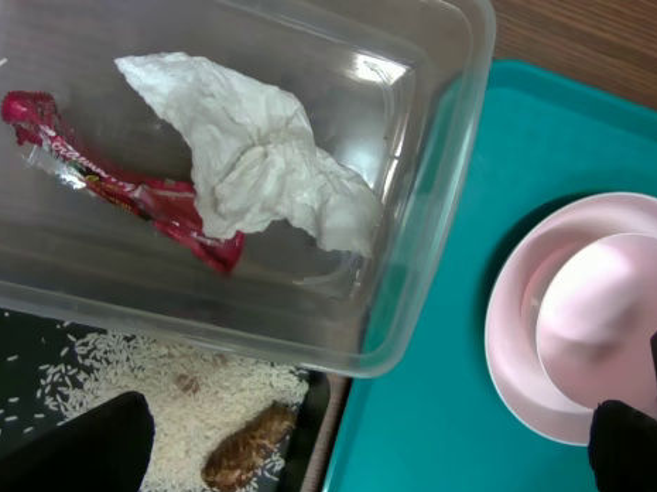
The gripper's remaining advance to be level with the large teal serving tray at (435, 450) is 17.5cm.
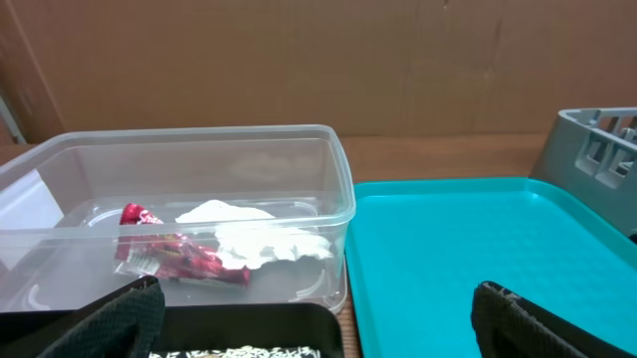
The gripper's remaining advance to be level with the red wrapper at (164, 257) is 12.6cm.
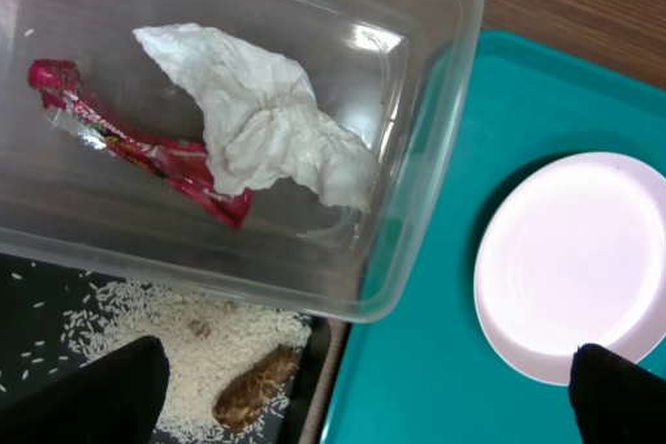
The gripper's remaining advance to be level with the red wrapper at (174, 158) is 17.2cm.
